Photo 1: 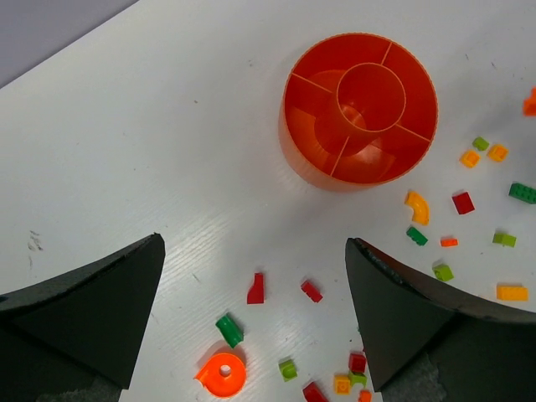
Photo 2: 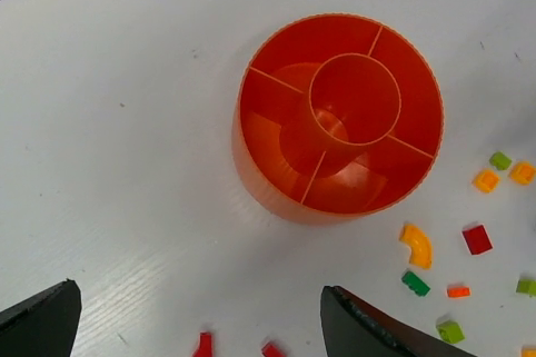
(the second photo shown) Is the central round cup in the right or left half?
right
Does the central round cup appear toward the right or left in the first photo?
right
